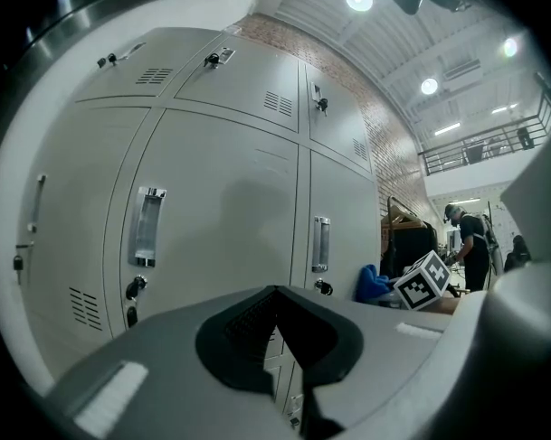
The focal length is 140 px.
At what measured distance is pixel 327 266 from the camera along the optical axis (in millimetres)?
256

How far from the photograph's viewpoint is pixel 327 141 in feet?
1.000

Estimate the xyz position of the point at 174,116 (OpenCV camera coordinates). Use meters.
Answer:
(-0.172, -0.177, 0.167)

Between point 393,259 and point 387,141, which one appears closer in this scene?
point 393,259

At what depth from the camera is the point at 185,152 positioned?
174 millimetres

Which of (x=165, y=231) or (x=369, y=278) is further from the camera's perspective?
(x=369, y=278)

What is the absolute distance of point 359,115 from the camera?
427 millimetres

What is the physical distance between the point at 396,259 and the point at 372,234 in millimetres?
794

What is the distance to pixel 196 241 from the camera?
0.561 ft

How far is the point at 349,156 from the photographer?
1.101ft

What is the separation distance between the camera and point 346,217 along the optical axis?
0.972 feet

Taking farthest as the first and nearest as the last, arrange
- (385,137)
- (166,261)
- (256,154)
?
(385,137), (256,154), (166,261)

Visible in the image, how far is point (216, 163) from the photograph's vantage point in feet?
0.632

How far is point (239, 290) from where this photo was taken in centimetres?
18.5

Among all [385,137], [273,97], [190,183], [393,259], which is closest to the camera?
[190,183]

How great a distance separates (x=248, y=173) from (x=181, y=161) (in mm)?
105

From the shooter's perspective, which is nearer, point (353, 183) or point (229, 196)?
point (229, 196)

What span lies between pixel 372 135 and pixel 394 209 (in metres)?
1.554

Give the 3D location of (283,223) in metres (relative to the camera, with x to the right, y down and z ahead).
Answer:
(0.014, 0.006, 0.227)

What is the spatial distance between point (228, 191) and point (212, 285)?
5.46 inches

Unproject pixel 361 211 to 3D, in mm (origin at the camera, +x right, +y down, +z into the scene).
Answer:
(227, -22, 325)

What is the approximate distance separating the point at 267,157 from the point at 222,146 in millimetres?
79

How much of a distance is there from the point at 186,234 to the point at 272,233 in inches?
4.99
